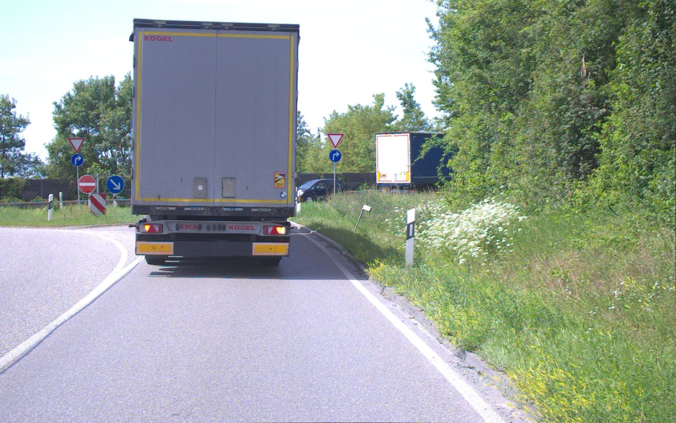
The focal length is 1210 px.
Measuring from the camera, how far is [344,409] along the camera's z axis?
323 inches

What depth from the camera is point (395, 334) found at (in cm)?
1244

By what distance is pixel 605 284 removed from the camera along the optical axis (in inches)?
637

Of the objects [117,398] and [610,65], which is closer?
[117,398]

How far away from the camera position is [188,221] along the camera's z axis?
68.7ft

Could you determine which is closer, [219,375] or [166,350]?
[219,375]

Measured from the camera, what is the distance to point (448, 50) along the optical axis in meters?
40.7

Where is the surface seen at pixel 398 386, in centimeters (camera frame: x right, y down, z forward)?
(47, 136, 919)

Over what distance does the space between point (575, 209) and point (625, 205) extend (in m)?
1.94

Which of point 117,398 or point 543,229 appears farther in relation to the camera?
point 543,229

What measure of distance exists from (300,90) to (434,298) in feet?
17.9

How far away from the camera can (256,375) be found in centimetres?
971

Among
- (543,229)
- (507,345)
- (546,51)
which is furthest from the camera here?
(546,51)

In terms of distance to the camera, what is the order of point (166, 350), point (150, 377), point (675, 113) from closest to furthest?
point (150, 377) < point (166, 350) < point (675, 113)

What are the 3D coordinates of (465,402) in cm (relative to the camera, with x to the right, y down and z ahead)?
(92, 137, 855)

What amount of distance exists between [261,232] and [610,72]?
8.09m

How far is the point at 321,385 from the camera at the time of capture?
936cm

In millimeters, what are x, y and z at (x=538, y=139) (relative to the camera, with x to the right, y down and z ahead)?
(4473, -1481, 26552)

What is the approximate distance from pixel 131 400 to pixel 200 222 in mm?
13498

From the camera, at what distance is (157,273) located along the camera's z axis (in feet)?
64.3

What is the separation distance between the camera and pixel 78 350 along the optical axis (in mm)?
11017

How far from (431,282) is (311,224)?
2054 cm

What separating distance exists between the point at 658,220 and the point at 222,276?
676 centimetres
